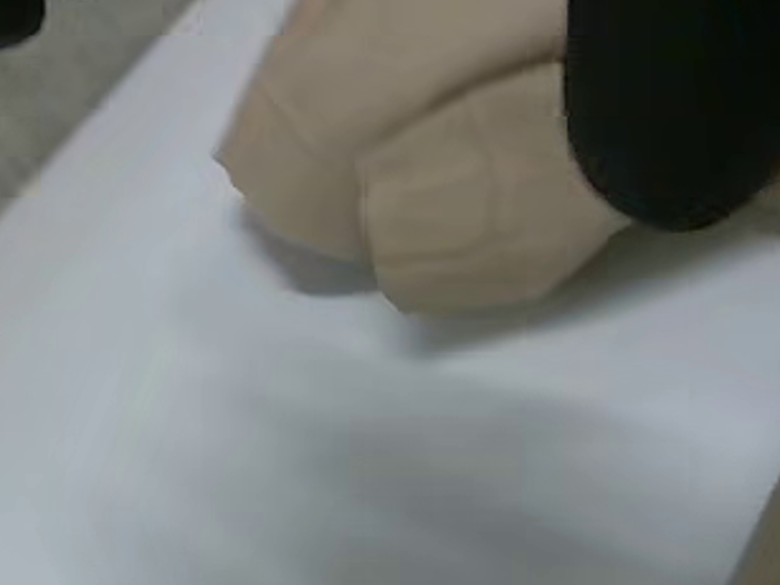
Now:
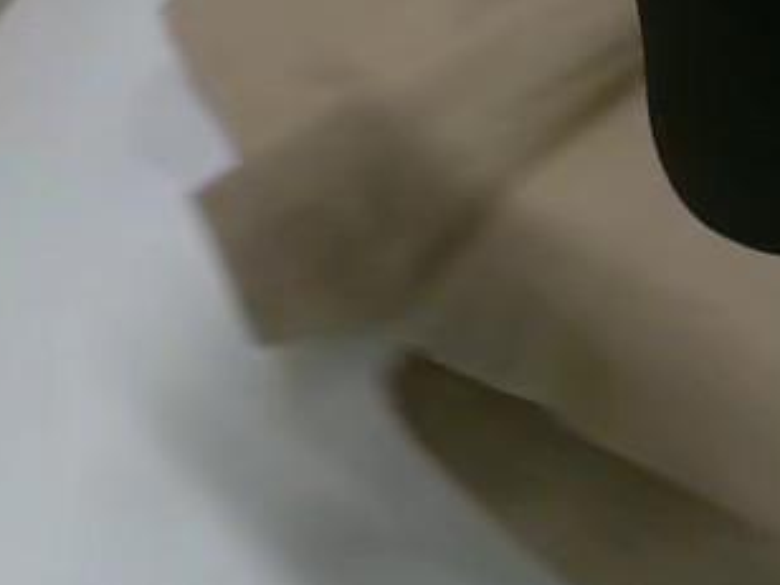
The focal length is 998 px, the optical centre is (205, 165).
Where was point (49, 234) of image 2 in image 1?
out of view
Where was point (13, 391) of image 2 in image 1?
out of view
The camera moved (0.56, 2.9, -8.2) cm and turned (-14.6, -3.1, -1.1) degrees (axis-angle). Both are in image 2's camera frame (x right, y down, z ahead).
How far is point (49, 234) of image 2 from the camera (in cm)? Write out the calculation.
Match in image 1: out of view, so can't triangulate
Depth ≈ 43.2 cm
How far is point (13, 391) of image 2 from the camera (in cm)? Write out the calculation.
Match in image 1: out of view, so can't triangulate
Depth ≈ 37.1 cm
